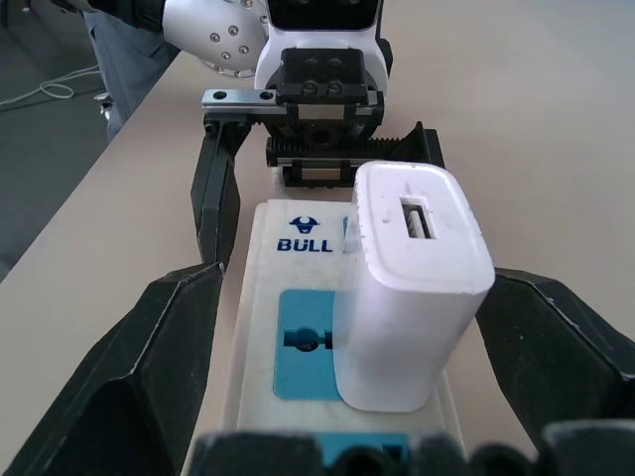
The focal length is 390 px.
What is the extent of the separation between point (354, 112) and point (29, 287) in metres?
0.157

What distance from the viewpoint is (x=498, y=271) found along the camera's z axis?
0.094 m

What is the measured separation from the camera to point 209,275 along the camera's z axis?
3.73 inches

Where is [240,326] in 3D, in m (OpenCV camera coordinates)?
(-0.022, 0.027, 0.118)

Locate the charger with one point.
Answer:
(411, 289)

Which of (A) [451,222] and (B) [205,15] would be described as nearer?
(A) [451,222]

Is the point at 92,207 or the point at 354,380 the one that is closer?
the point at 354,380

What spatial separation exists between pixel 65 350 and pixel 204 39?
183mm

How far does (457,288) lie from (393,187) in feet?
0.106

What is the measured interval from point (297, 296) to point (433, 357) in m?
0.054

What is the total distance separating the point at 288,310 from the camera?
0.120 m

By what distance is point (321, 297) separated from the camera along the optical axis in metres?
0.125

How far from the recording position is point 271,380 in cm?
10.6

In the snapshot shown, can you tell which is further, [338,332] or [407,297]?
[338,332]

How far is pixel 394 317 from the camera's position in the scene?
0.074 m

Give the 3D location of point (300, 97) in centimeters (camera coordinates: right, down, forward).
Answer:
(-0.5, -5.6, 15.8)

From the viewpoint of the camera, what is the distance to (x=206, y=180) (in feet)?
0.496

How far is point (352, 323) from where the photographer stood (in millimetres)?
81
